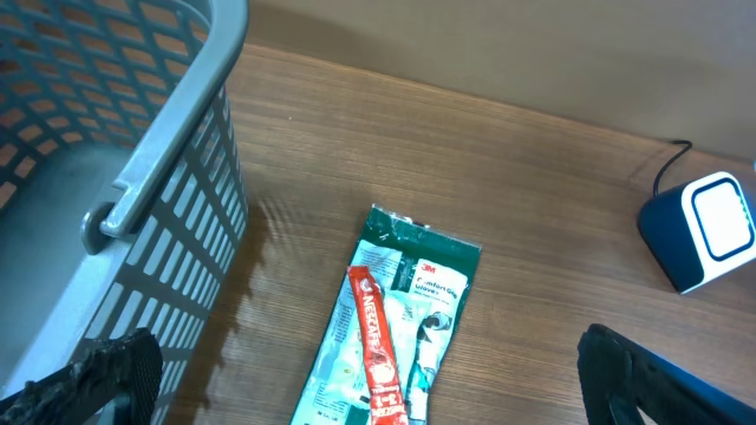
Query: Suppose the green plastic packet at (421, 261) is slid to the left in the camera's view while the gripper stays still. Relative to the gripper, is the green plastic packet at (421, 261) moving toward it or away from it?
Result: toward it
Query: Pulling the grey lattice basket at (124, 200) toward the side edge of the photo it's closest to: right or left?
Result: left
